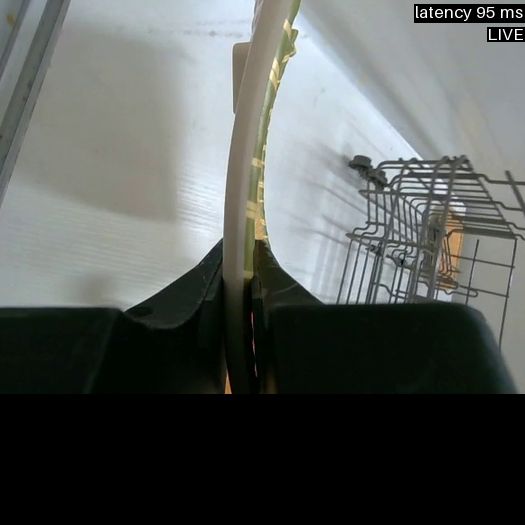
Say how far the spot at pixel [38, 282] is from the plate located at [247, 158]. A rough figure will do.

23 centimeters

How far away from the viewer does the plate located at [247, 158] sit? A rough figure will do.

9 centimeters

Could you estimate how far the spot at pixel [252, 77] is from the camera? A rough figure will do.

9 centimeters

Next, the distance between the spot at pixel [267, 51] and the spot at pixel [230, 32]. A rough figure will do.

30 centimeters

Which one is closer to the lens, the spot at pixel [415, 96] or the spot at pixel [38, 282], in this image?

the spot at pixel [38, 282]

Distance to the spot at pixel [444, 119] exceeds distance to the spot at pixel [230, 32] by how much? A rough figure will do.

27 centimeters

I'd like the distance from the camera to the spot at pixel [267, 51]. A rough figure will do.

9 centimeters

